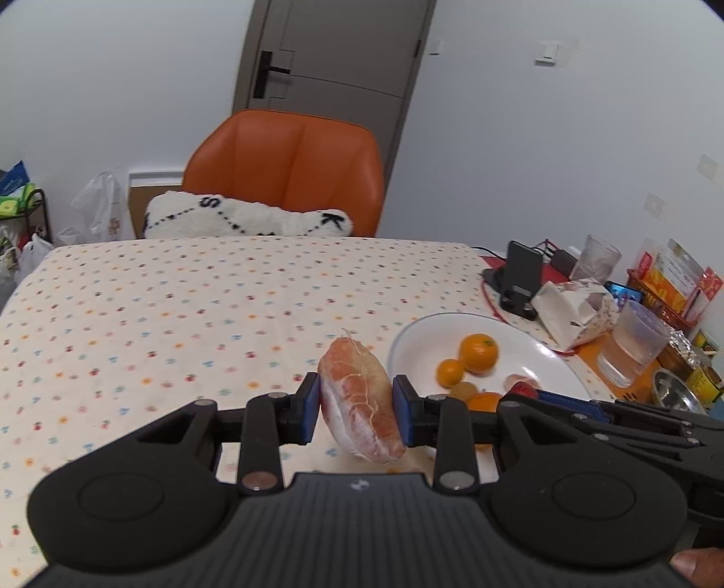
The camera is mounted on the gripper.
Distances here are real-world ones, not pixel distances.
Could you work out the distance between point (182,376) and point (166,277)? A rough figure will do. Approximately 16 centimeters
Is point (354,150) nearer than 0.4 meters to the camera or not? No
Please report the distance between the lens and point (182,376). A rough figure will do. Approximately 24 centimeters
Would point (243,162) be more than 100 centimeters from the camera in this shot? No
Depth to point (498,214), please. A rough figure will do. Approximately 113 centimeters
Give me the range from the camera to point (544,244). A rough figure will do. Approximately 75 centimeters
